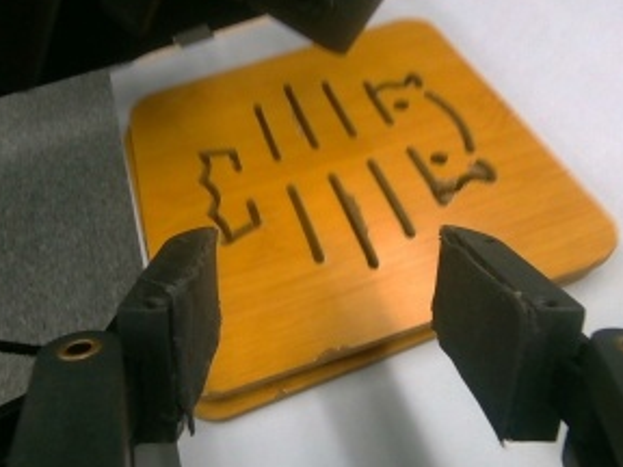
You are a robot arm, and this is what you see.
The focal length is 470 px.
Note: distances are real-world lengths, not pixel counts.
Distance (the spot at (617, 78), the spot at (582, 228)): 9.1 centimeters.
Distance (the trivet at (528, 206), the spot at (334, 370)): 8.1 centimeters.
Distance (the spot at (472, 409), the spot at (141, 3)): 15.2 centimeters.
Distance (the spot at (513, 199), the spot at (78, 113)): 132.9 centimeters.
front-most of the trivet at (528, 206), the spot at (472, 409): The spot at (472, 409).
